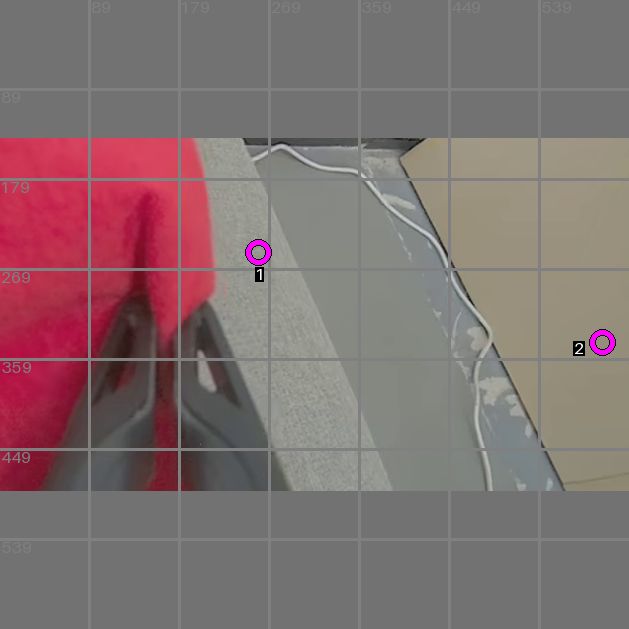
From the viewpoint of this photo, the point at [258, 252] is 299 mm away.
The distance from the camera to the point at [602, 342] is 763 mm.
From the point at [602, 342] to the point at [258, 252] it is 581 mm.
